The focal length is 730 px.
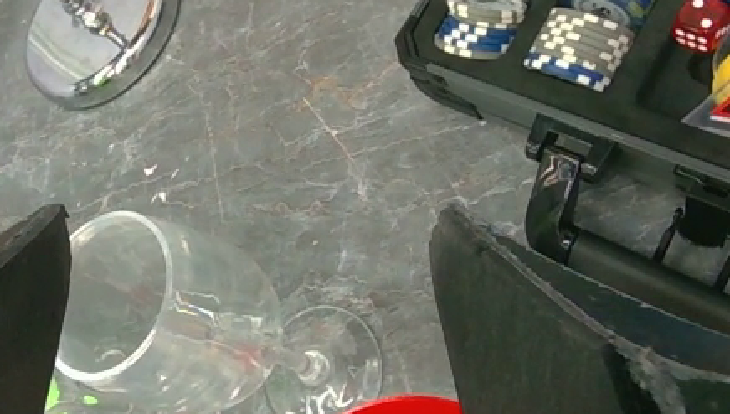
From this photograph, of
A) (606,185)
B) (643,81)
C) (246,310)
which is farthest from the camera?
(606,185)

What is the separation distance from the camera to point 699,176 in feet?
1.012

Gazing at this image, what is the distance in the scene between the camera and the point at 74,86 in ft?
1.727

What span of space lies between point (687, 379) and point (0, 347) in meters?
0.089

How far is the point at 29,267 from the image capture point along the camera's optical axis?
11.4cm

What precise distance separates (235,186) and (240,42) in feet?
0.361

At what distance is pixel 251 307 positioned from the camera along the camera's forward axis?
0.274 metres

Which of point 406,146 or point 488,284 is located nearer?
point 488,284

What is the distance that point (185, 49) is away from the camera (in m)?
0.514

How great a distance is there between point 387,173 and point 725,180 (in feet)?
0.565

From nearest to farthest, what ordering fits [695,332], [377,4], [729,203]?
[695,332] → [729,203] → [377,4]

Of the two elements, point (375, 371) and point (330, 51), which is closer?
point (375, 371)

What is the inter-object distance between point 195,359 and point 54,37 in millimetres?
405

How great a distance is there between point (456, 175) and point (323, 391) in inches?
5.30

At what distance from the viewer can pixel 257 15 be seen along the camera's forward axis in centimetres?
49.8

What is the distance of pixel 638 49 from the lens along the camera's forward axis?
13.15 inches

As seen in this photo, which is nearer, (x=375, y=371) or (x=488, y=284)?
(x=488, y=284)

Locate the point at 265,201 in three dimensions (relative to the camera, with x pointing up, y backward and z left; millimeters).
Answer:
(3, -443, 62)

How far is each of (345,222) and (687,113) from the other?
0.180 m

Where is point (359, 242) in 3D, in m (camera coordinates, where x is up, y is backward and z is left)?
(-0.019, -0.411, 0.005)

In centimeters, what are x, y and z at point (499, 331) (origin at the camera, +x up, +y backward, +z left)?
(-1.8, -11.4, -1.9)

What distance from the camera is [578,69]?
0.330 meters

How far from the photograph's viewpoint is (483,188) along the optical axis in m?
0.396
